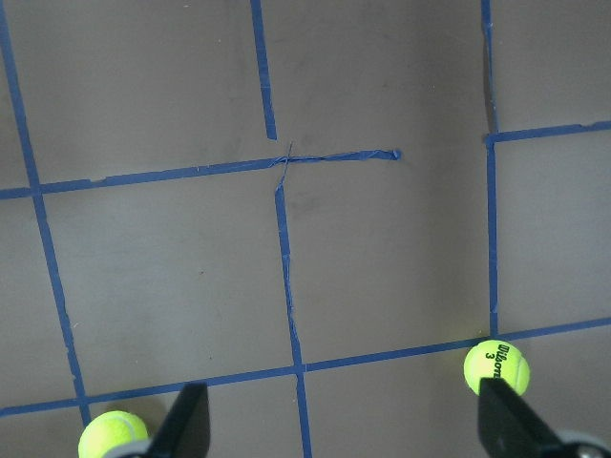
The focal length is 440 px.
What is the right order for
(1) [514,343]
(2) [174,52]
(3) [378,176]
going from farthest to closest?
1. (1) [514,343]
2. (3) [378,176]
3. (2) [174,52]

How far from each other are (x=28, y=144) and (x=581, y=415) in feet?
2.406

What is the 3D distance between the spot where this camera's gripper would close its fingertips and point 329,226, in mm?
338

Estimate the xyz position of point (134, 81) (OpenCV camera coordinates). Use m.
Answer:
(-0.178, -0.145, 0.442)

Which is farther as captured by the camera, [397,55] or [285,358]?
[285,358]

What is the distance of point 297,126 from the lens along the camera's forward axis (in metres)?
0.467

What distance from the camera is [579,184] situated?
51.3 cm

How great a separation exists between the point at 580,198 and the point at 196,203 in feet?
1.450

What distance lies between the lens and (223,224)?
480 mm

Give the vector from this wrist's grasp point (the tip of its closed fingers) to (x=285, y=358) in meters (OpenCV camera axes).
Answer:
(-0.040, 0.095, 0.357)

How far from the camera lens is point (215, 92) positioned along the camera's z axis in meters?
0.452

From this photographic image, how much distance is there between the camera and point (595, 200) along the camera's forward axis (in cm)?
51.9

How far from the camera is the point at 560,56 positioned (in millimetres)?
481

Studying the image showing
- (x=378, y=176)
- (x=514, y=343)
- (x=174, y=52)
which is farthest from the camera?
(x=514, y=343)

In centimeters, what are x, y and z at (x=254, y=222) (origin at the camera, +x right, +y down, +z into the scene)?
(-6.2, -0.4, 48.3)

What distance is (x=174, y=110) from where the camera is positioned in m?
0.451

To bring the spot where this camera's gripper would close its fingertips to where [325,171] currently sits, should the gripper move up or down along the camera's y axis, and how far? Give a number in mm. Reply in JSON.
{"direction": "up", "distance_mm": 120}

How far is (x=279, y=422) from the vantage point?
53.3cm

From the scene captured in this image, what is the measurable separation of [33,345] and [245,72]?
0.378 m

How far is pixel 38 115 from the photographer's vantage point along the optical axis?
0.439 metres

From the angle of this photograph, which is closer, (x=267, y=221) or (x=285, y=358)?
(x=267, y=221)

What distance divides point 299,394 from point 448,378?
18.4cm

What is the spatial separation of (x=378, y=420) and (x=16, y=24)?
58.2 cm

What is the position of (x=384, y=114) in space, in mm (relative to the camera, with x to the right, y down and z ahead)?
(78, -120, 474)

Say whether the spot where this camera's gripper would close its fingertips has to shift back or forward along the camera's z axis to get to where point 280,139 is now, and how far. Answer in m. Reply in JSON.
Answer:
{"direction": "forward", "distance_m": 0.308}

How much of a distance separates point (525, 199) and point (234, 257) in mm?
340

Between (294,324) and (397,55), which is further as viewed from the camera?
(294,324)
